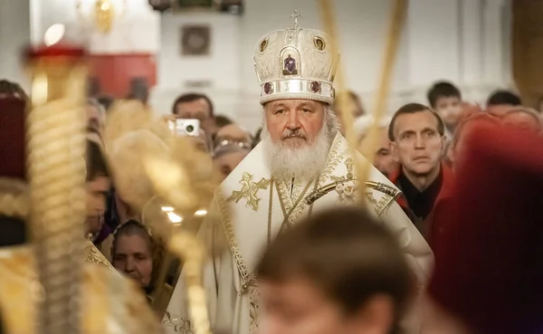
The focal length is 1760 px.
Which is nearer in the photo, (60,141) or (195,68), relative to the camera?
(60,141)

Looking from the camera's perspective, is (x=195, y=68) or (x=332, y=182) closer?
(x=332, y=182)

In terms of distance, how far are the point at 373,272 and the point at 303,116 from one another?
3694mm

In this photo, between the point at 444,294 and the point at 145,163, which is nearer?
the point at 444,294

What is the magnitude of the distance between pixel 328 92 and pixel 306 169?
0.31 m

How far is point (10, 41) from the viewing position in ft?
20.2

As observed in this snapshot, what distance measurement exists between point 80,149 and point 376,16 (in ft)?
21.7

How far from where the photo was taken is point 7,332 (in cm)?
274

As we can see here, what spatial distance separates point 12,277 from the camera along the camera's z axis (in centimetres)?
295

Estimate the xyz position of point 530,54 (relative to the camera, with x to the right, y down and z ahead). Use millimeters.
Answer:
(1353, -586, 9187)

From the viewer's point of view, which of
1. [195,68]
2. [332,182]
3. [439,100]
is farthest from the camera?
[195,68]

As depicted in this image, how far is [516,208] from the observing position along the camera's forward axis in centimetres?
235

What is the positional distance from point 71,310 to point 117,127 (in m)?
5.00

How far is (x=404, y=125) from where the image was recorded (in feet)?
22.6

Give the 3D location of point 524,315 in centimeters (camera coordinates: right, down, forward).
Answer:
(35, 20, 242)

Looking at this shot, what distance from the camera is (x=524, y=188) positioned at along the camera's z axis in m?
2.34

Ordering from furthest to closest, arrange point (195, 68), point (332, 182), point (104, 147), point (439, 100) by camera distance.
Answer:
point (195, 68) → point (439, 100) → point (104, 147) → point (332, 182)

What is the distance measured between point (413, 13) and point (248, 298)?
324 cm

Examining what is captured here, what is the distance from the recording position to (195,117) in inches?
312

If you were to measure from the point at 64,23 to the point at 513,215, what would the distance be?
0.67 meters

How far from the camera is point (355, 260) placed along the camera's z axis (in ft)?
7.11

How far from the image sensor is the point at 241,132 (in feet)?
25.8

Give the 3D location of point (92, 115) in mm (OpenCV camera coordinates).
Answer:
(-736, -212, 7249)
